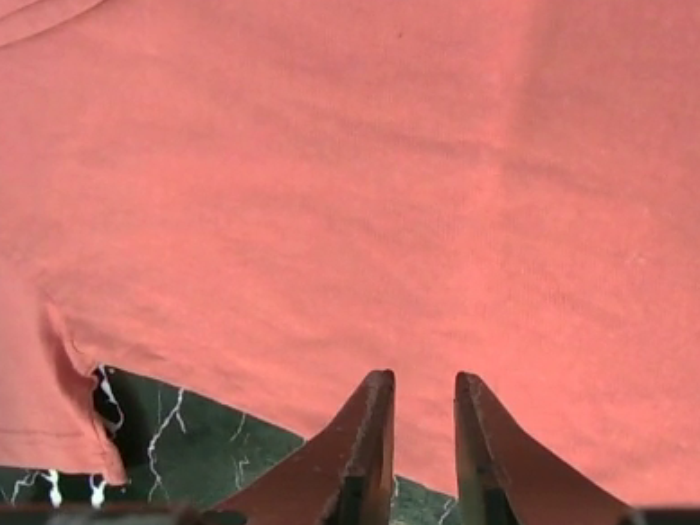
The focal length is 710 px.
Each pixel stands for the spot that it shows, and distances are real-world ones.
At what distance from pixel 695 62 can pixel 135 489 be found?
1.112 ft

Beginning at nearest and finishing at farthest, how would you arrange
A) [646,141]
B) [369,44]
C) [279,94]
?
1. [646,141]
2. [369,44]
3. [279,94]

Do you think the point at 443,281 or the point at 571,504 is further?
the point at 443,281

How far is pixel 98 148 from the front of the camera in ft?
1.087

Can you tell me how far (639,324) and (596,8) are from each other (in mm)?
107

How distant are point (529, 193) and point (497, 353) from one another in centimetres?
6.3

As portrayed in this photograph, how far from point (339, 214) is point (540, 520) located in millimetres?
218

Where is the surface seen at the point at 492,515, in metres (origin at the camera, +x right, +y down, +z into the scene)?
(0.016, 0.028, 0.075)

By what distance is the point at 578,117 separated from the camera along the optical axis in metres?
0.231

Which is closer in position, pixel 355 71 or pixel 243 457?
pixel 355 71

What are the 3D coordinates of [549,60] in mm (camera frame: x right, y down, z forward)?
(67, -67, 232)

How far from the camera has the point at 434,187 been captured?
26.1 cm

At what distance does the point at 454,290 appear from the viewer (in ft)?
0.878

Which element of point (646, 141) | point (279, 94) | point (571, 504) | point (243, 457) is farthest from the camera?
point (243, 457)

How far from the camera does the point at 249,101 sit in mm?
289

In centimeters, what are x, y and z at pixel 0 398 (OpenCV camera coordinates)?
(-19.5, 7.7, 41.4)

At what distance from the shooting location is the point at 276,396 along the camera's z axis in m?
0.322

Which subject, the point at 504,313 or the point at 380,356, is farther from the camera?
the point at 380,356

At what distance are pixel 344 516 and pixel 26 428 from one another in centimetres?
38.8

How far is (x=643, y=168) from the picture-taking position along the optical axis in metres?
0.225

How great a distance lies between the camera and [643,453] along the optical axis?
0.249 meters

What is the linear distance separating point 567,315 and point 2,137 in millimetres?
277

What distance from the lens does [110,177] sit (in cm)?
33.3
